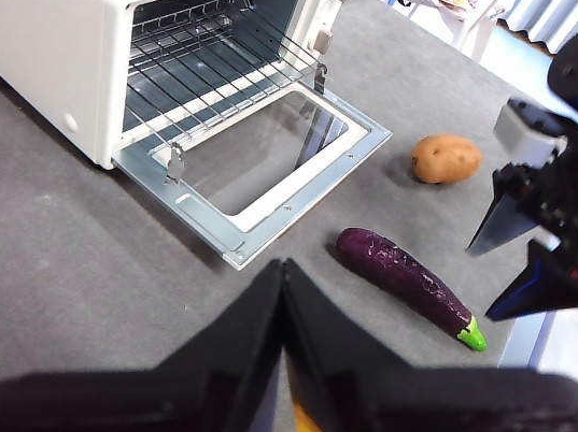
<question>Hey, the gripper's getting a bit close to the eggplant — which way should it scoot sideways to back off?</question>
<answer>left</answer>
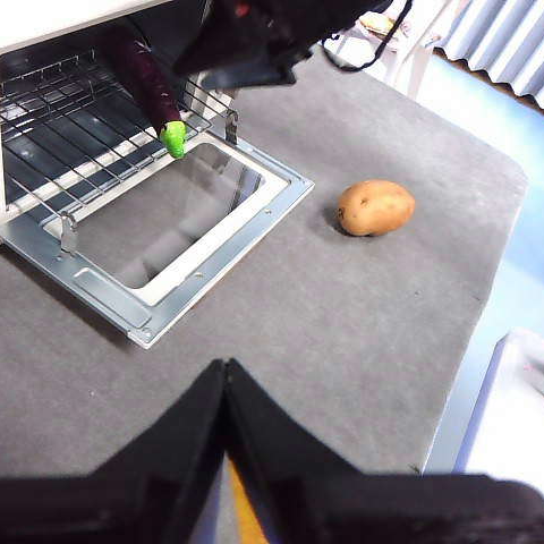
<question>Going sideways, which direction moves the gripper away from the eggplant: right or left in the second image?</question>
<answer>right</answer>
